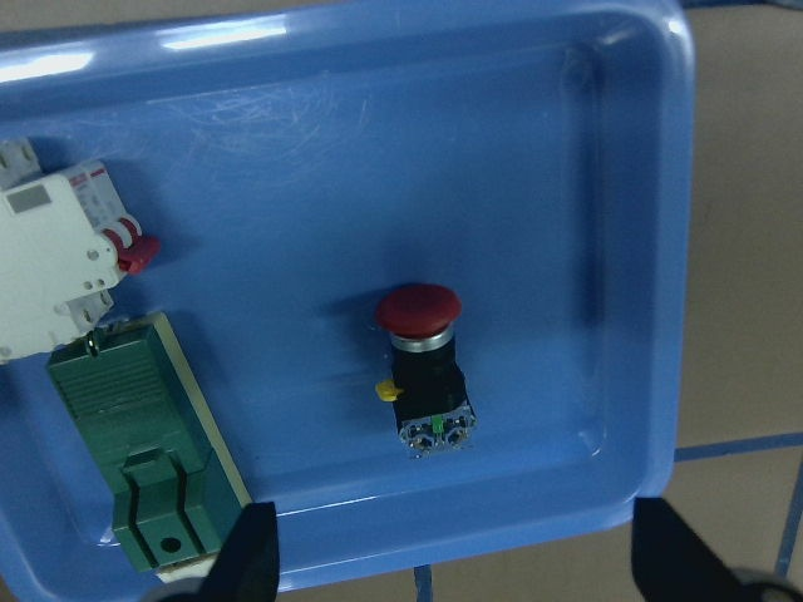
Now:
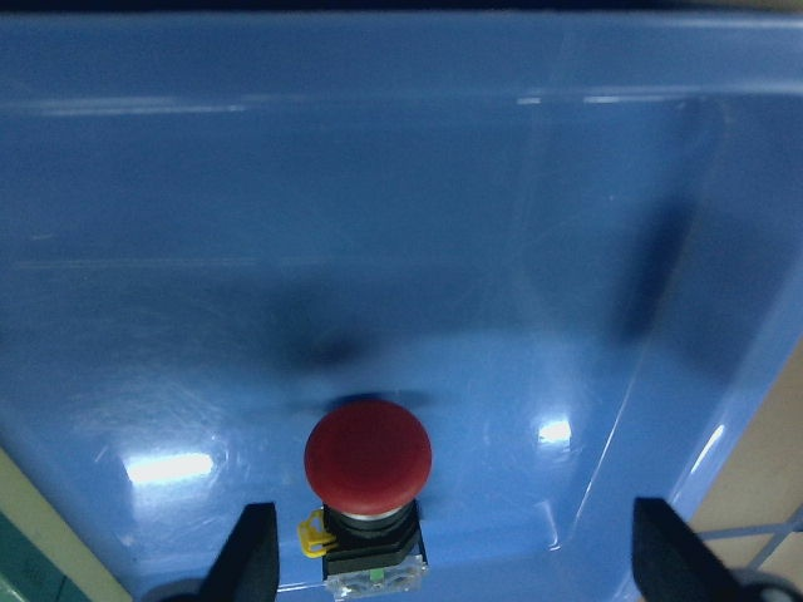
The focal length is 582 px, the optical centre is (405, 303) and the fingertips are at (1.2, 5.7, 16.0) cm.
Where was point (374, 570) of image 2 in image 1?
[434, 416]
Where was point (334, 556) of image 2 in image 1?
[403, 402]
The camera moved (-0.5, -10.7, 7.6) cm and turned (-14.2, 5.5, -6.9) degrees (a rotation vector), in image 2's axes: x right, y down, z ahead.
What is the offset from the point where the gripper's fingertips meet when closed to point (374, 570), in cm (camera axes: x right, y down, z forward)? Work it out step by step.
Same point in image 1: (434, 416)
Lens distortion: small
Without the rotation = (434, 416) rotated by (14.2, -5.5, 6.9) degrees = (373, 270)
Disparity in y = 270 − 570 = -300 px
Pixels from centre = 270 − 303 = -33 px
Depth = (focal length × move down − pixels from centre × move ahead) / disparity = (582 × (-10.7) − (-33) × 7.6) / (-300) = (-6227.4 − (-250.8)) / (-300) = -5976.6 / (-300) = 19.9 cm
Right of the camera = (x − centre x) × depth / focal length = (374 − 405) × 19.9 / 582 = -1.1 cm
Down from the camera = (y − centre y) × depth / focal length = (570 − 303) × 19.9 / 582 = 9.1 cm
Offset = (right, down, depth) − fingertips = (-1.1, 9.1, 19.9) − (1.2, 5.7, 16.0) = (-2.3, 3.4, 3.9) cm
Between the fingers? no
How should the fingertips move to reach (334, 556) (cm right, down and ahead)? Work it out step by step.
Same point in image 1: (403, 402)
Lens distortion: small
Without the rotation = (403, 402) rotated by (14.2, -5.5, 6.9) degrees = (344, 253)
Disparity in y = 253 − 556 = -303 px
Pixels from centre = 253 − 303 = -50 px
Depth = (focal length × move down − pixels from centre × move ahead) / disparity = (582 × (-10.7) − (-50) × 7.6) / (-303) = (-6227.4 − (-380)) / (-303) = -5847.4 / (-303) = 19.3 cm
Right of the camera = (x − centre x) × depth / focal length = (334 − 405) × 19.3 / 582 = -2.4 cm
Down from the camera = (y − centre y) × depth / focal length = (556 − 303) × 19.3 / 582 = 8.4 cm
Offset = (right, down, depth) − fingertips = (-2.4, 8.4, 19.3) − (1.2, 5.7, 16.0) = (-3.6, 2.7, 3.3) cm
Between the fingers? no
